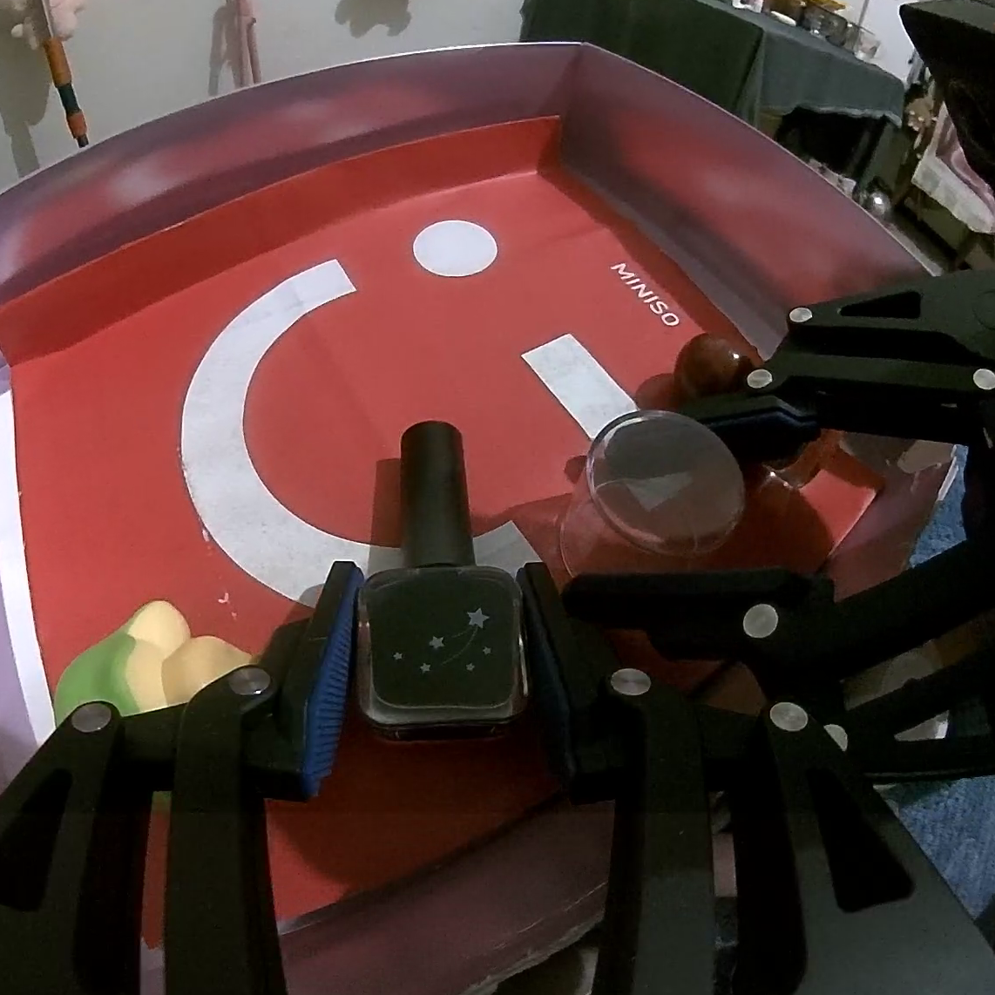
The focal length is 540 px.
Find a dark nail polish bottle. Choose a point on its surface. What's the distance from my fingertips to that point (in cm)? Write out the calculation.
Where the fingertips would meet: pixel (435, 582), depth ≈ 13.1 cm
Dark nail polish bottle: pixel (438, 623), depth ≈ 10.3 cm
Ahead = object depth - fingertip depth = 10.3 - 13.1 = -2.8 cm
Right of the fingertips ≈ 0.1 cm
Down from the fingertips ≈ 0.1 cm
Distance = √(ahead² + right² + down²) = √((-2.8)² + 0.1² + 0.1²) = 2.8 cm
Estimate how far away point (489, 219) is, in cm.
20.7
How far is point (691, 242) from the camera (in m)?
0.205
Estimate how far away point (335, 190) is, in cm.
19.0
